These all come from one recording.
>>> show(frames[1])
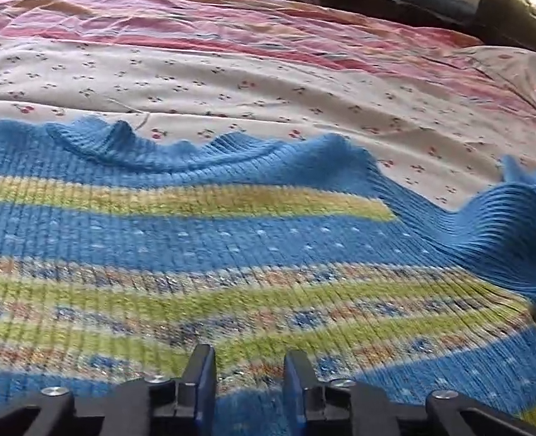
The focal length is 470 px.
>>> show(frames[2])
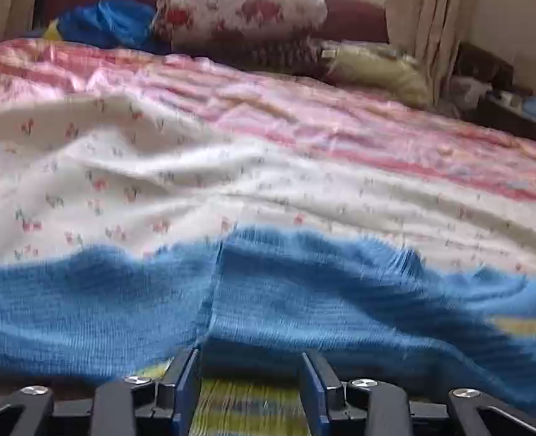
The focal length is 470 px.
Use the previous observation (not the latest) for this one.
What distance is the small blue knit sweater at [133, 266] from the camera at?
7.5 inches
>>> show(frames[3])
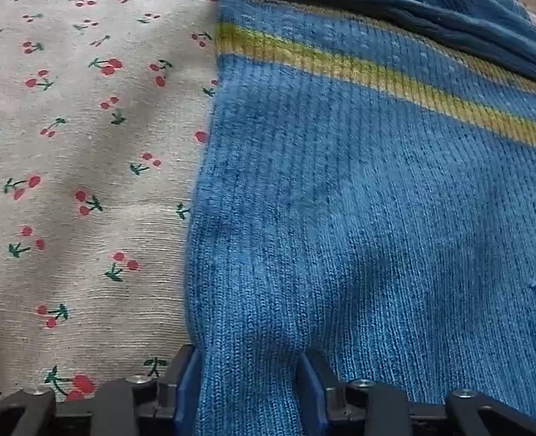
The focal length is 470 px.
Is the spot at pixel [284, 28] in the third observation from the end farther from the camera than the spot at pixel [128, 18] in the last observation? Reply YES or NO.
YES
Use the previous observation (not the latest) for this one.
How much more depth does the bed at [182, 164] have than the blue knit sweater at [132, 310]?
7.9 inches
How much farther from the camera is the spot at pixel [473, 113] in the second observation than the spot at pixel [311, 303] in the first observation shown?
67.1 inches
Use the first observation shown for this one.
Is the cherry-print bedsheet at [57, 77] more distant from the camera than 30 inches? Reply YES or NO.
NO
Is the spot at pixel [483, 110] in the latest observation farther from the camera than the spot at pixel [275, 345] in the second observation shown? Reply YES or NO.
YES
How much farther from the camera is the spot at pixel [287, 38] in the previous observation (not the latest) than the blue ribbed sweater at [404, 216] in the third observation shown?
55.4 inches
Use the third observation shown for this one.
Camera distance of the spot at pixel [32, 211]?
6.6 inches
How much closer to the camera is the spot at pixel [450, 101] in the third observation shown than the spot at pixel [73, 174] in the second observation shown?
2.0 inches
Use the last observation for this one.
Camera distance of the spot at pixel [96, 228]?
7.0 inches
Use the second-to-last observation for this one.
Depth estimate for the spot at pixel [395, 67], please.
63.4 inches
